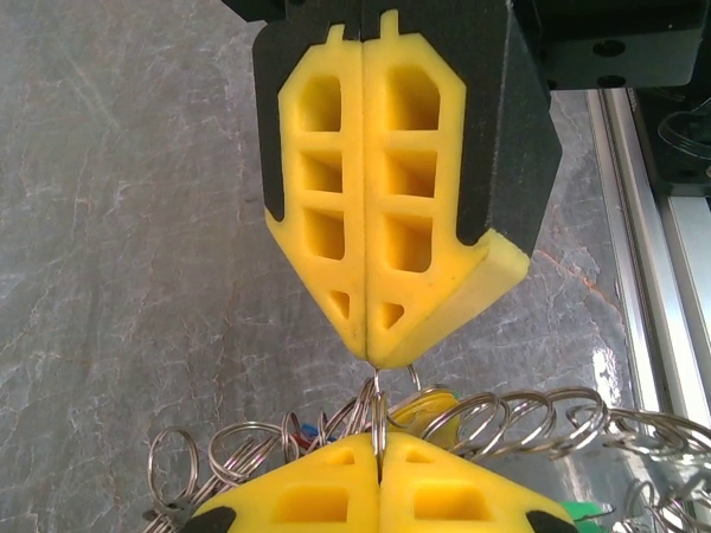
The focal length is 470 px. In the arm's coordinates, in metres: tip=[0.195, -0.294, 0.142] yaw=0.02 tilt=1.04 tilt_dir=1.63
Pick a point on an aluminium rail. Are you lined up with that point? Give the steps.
Aluminium rail: at (687, 296)
Spot straight below the gripper: (406, 532)
Offset right in the image ≈ 0.157 m
Offset up in the image ≈ 0.111 m
Image right, in the arm's axes = (cos(yaw), sin(yaw)) = (cos(0.02), sin(0.02)) = (1.000, 0.020)
Image up, in the arm's axes = (-sin(yaw), cos(yaw)) = (-0.020, 1.000)
Move = offset right · image right + offset up · image up = 0.157 · (1.000, 0.020) + 0.111 · (-0.020, 1.000) = (0.155, 0.114) m
Goal = tip + move = (0.195, -0.294) + (0.155, 0.114) = (0.350, -0.180) m
Length of the move = √(0.155² + 0.114²) = 0.192 m
Lined up (within 0.02 m)? 0.192 ≥ 0.02, so no
